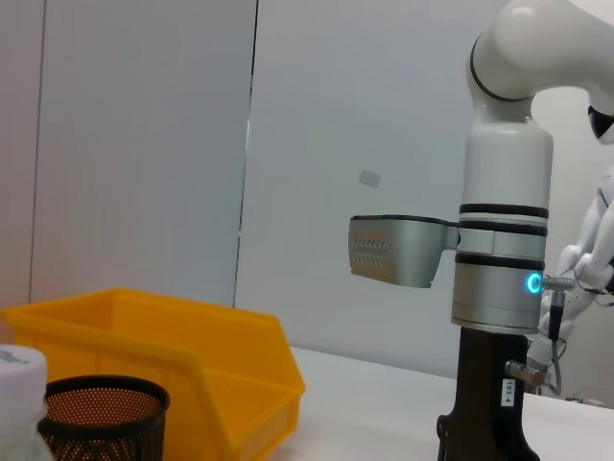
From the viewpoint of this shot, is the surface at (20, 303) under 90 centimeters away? Yep.
